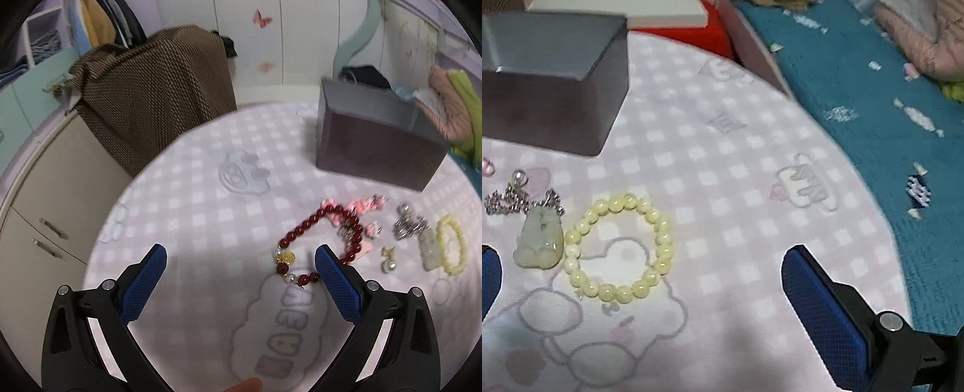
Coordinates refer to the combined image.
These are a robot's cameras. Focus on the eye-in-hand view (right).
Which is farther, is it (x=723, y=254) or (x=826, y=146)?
(x=826, y=146)

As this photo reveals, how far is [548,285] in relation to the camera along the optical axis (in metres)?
0.175

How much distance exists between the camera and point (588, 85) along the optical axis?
0.188 meters

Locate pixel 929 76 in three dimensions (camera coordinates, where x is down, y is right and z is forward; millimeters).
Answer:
(-363, 728, 988)

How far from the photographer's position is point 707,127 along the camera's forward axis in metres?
0.271

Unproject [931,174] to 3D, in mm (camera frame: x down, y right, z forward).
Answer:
(-31, 500, 720)

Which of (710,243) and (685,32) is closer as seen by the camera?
(710,243)

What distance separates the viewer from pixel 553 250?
18.4cm

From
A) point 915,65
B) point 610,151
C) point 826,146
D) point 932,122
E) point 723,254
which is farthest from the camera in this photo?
point 915,65

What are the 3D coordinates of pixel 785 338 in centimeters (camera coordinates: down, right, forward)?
(7.9, 3.8, 18.3)

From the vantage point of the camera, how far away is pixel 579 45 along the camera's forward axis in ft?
0.665

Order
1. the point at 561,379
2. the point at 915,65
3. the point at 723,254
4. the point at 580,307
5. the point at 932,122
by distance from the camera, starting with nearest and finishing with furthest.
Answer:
the point at 561,379 < the point at 580,307 < the point at 723,254 < the point at 932,122 < the point at 915,65

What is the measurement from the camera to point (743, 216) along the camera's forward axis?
22.7 centimetres

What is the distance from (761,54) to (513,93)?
0.887m

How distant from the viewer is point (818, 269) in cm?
9.9

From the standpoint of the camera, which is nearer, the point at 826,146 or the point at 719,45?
the point at 826,146

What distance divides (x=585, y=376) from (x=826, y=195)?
0.195 metres

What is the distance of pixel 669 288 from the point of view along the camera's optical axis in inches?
7.46

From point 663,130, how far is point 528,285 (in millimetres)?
151

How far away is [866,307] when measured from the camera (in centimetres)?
8.4

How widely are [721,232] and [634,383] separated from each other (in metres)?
0.104

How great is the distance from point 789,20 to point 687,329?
1.107 meters
